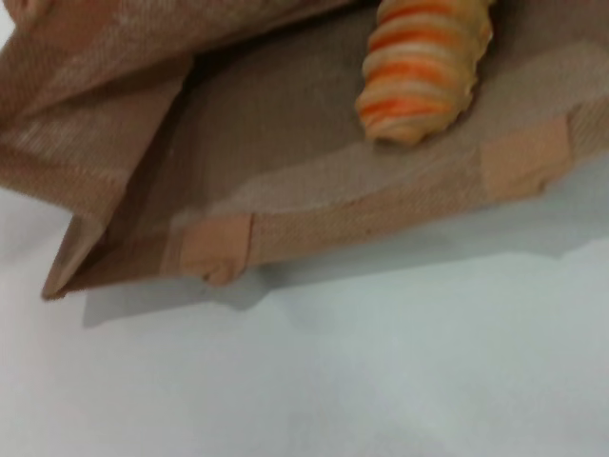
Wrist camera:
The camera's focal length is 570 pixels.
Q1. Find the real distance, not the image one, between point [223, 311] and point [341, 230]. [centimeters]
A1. Approximately 8.5 cm.

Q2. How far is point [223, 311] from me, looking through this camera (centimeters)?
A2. It's about 32.7 cm away.

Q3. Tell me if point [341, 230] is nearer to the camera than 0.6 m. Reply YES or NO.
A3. YES

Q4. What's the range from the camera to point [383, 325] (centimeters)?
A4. That's 29.5 cm.

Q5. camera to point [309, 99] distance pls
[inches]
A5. That's 13.5 in.

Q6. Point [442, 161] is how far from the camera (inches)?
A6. It's roughly 11.6 in from the lens.

